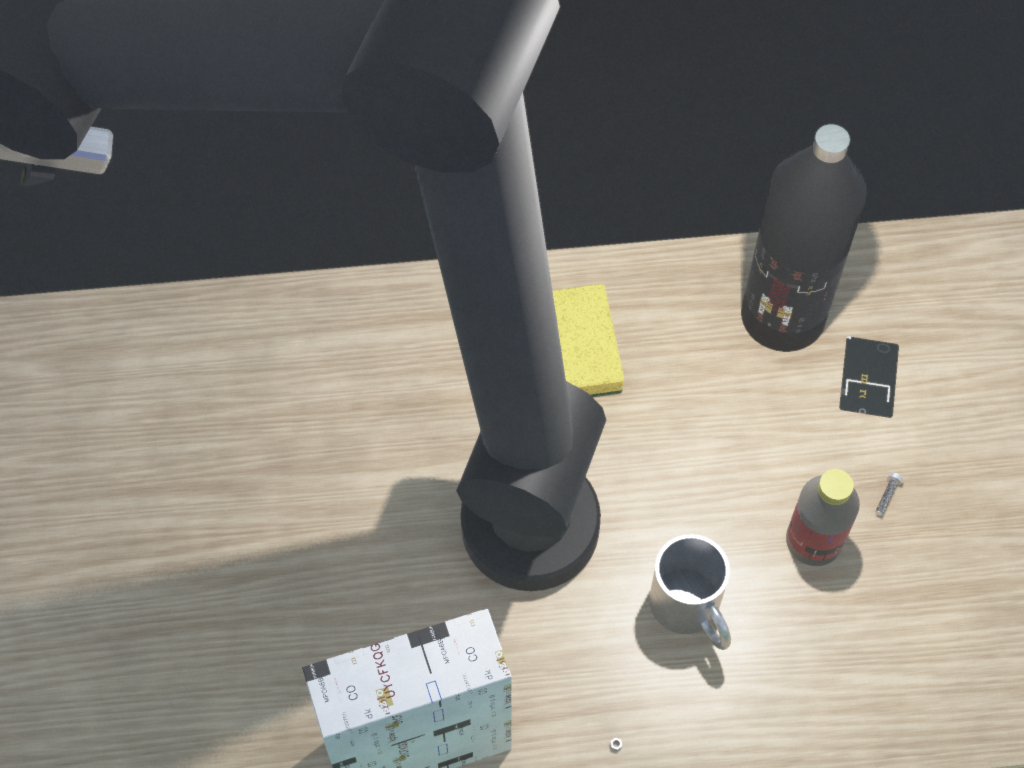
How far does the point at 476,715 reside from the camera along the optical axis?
1.464 meters

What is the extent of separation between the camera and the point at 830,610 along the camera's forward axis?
165.4 centimetres

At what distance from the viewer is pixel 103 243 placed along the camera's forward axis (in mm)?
2705

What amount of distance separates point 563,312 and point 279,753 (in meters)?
0.521

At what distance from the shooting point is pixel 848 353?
1.781 meters

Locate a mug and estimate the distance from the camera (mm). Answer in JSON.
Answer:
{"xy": [691, 580], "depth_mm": 1664}

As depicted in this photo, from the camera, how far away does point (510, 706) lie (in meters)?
1.474

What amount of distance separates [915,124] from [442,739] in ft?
5.456

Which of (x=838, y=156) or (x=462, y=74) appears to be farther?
(x=838, y=156)

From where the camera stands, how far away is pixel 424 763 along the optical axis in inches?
60.53

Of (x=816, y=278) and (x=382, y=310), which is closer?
(x=816, y=278)

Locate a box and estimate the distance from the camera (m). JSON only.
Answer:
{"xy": [416, 698], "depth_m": 1.395}

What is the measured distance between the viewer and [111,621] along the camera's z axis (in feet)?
5.409

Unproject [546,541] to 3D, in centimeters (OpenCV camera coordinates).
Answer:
(3.2, 14.7, 162.9)

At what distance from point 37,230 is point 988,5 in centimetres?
160.4

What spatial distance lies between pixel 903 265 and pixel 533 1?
34.59 inches

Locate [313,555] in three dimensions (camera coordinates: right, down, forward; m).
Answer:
(-0.192, 0.165, 1.680)

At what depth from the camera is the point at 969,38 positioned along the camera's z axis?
113.79 inches

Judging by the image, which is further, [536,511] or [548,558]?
[548,558]
